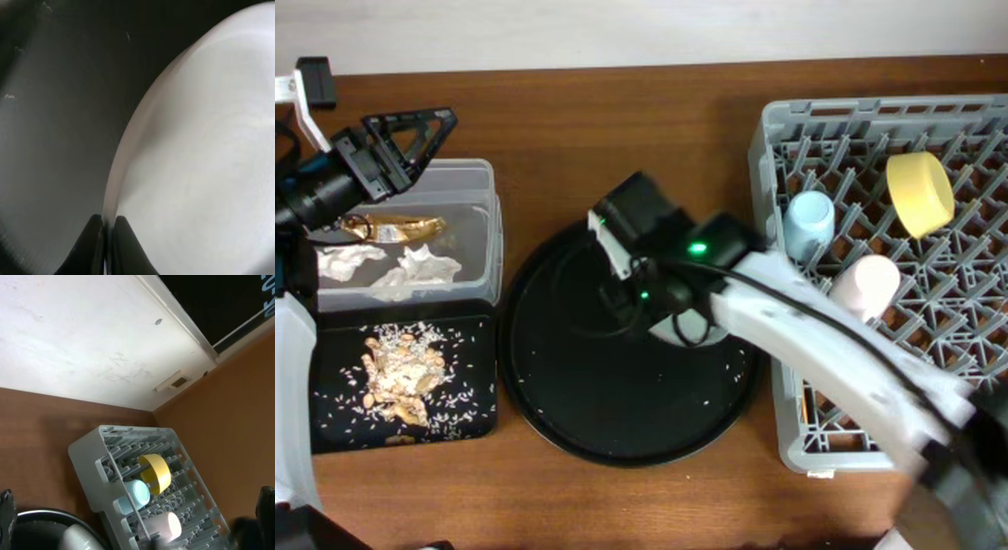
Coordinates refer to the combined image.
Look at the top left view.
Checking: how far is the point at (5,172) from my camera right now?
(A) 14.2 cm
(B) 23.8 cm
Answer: B
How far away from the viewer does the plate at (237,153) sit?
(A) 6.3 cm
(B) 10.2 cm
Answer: B
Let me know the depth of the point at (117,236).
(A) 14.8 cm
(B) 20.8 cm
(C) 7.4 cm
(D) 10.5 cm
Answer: C
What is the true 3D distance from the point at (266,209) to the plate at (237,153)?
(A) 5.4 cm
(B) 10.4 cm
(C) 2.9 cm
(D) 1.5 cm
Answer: C
